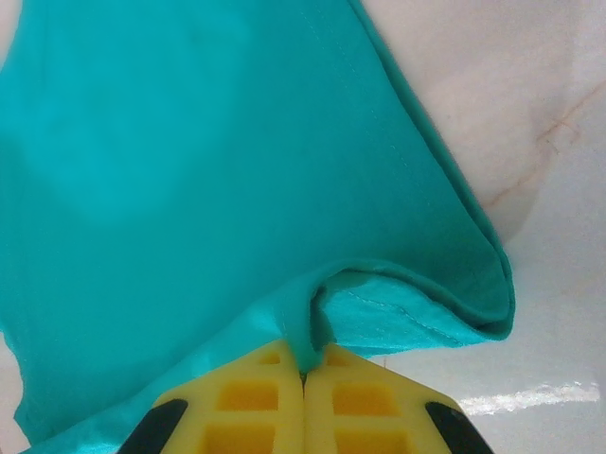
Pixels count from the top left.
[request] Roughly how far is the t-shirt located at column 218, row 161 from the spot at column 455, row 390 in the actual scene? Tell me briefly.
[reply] Looks like 15.5 centimetres.
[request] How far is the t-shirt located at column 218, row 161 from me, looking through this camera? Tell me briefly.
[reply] It's about 19.8 centimetres away.
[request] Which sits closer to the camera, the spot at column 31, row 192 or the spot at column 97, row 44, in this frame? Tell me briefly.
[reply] The spot at column 97, row 44, by the look of it.
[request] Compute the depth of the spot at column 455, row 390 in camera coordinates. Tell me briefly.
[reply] About 15.0 centimetres.
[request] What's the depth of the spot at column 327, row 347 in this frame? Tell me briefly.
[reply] About 8.6 centimetres.
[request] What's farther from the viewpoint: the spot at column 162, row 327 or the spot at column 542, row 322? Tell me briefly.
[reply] the spot at column 162, row 327
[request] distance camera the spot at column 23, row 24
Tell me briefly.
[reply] Close to 28.2 centimetres.
